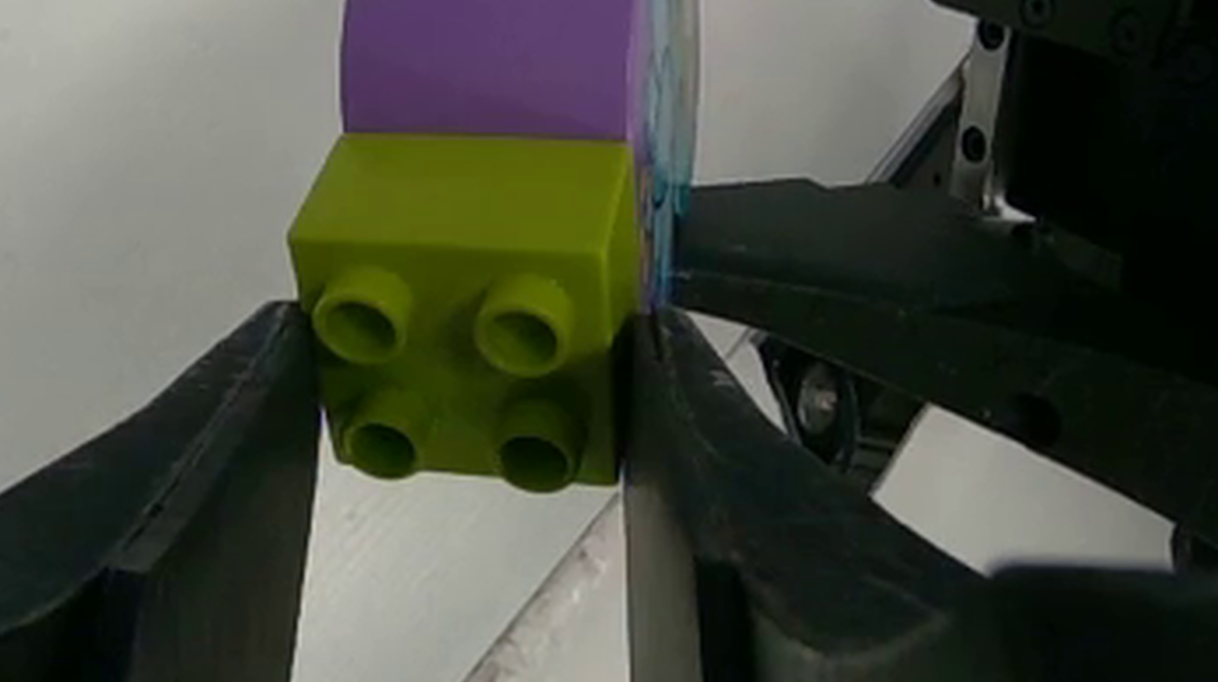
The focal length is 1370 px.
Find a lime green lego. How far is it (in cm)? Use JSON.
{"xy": [463, 264], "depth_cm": 13.1}
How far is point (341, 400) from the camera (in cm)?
14.3
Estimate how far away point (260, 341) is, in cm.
13.1
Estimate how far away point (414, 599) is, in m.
0.418
